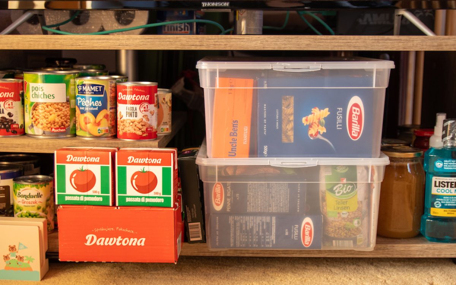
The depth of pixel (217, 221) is 124.2 cm.
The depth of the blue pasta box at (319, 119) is 121.6 cm.
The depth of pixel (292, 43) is 121.3 cm.
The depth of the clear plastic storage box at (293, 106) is 121.5 cm.
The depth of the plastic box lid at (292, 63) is 120.2 cm.
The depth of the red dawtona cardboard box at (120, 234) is 117.2 cm.
